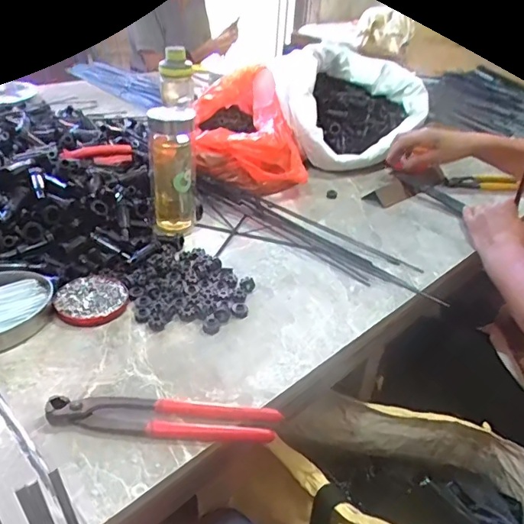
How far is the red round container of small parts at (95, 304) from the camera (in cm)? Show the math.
Edges: (53, 307), (128, 294)
Physical span across the view: about 9.0 cm
Apparent span = sqrt((128 - 53)^2 + (307 - 294)^2) = 76 px
Focal length: about 490 px
Distance from the camera = focal length * physical span / apparent span = 490 * 9.0 / 76 = 58.0 cm
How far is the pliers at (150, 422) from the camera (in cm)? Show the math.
Edges: (44, 408), (278, 422)
Physical span across the view: about 21.2 cm
Apparent span = sqrt((278 - 44)^2 + (422 - 408)^2) = 234 px
Distance from the camera = focal length * physical span / apparent span = 490 * 21.2 / 234 = 44.4 cm
